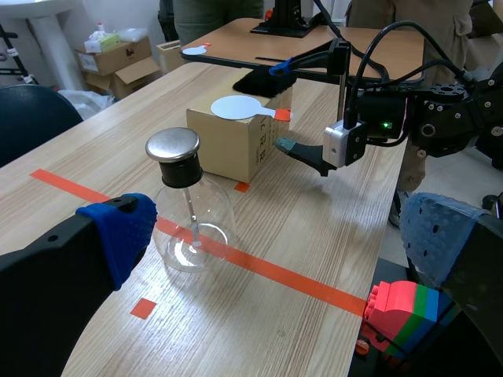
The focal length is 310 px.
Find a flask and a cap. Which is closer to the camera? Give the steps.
Flask: at (192, 239), depth ≈ 32.0 cm
Cap: at (174, 147), depth ≈ 27.2 cm
Depths: 27.2 < 32.0
Closer: cap
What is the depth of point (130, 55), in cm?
212.9
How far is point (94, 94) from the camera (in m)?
1.99
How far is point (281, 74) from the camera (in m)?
0.38
